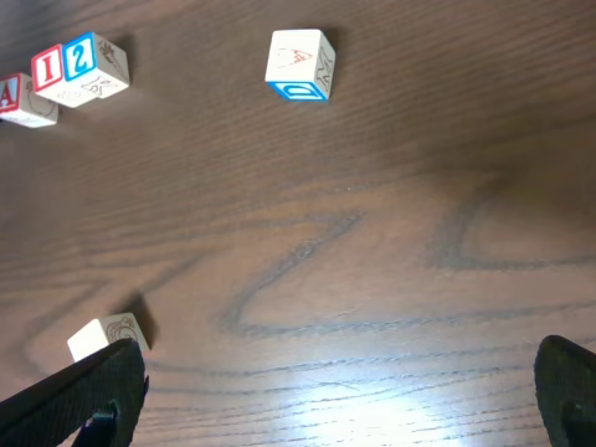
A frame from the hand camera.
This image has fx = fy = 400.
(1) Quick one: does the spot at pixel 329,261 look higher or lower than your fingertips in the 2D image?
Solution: Higher
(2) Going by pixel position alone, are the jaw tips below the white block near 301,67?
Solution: Yes
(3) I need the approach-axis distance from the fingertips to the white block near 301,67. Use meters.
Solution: 0.166 m
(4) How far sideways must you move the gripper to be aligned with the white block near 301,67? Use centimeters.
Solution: Left: 1.9 cm
